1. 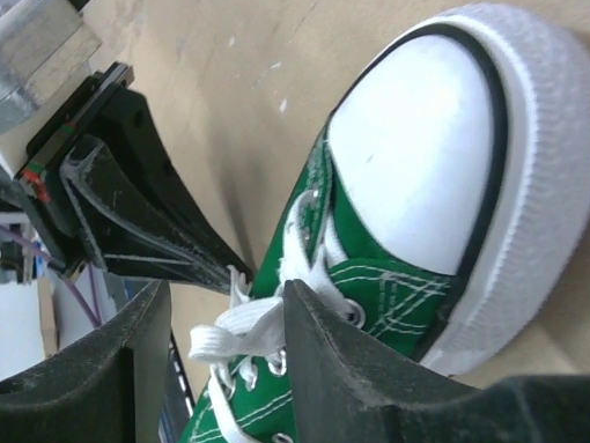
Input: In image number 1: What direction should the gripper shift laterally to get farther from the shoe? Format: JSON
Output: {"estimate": "left"}
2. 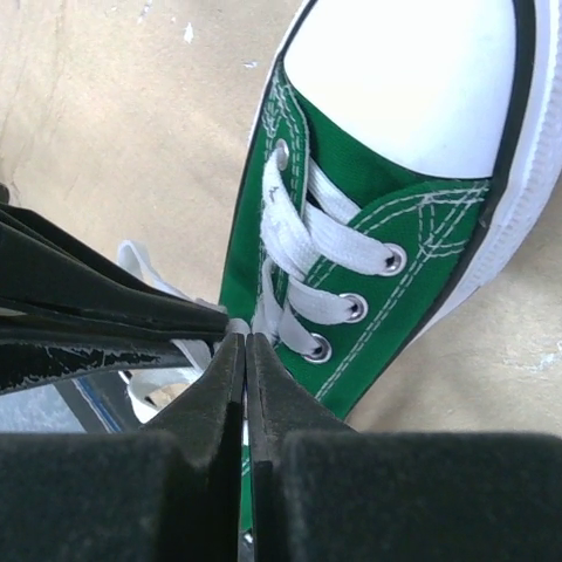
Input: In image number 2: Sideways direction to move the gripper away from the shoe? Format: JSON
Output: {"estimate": "left"}
